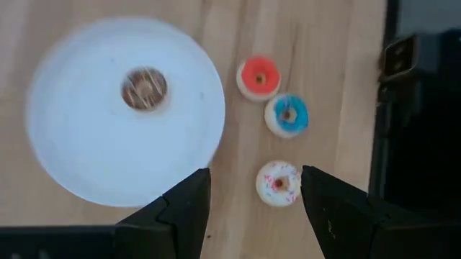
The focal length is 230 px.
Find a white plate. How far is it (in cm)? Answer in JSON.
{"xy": [117, 153], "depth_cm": 24.5}
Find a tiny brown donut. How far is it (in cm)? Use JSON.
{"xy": [145, 82], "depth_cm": 23.8}
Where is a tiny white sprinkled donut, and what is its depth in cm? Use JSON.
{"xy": [279, 175], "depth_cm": 24.7}
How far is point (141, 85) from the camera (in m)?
0.238
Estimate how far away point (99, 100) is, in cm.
24.9
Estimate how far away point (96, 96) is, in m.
0.249
